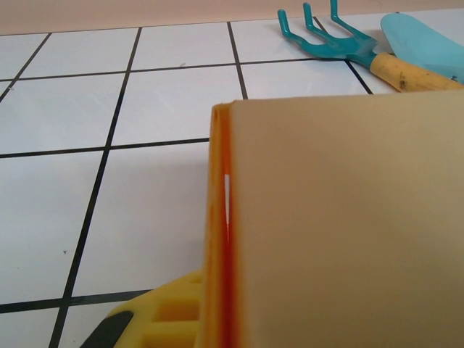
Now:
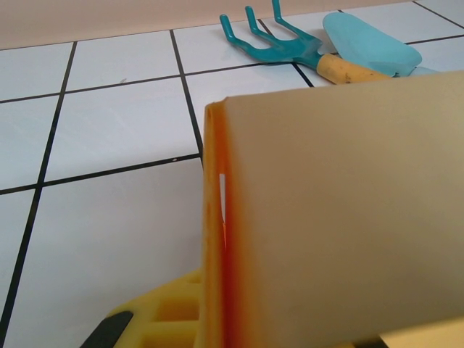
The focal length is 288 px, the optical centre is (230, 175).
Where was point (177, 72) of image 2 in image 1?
[233, 61]
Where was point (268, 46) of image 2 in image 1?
[322, 42]
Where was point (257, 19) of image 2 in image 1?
[313, 17]
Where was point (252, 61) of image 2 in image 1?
[305, 55]
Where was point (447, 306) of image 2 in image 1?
out of view
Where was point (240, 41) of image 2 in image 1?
[295, 36]
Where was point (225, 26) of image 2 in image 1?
[282, 21]
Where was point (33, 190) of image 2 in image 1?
[101, 151]
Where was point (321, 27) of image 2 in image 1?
[379, 27]
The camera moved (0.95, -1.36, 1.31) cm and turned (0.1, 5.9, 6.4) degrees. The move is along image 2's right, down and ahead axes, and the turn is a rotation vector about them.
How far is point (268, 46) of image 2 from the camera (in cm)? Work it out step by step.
Match in image 1: (322, 42)
Lens distortion: small
With the camera's turn undone = (322, 42) rotated by (-0.1, -5.9, -6.4) degrees = (275, 38)
Disparity in y = 38 - 46 = -8 px, too small to triangulate
Estimated depth ≈ 27.6 cm
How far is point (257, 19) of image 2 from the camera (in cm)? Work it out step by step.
Match in image 1: (313, 17)
Lens distortion: small
With the camera's turn undone = (313, 17) rotated by (-0.1, -5.9, -6.4) degrees = (264, 14)
Disparity in x = 264 - 257 = 7 px, too small to triangulate
Estimated depth ≈ 32.3 cm
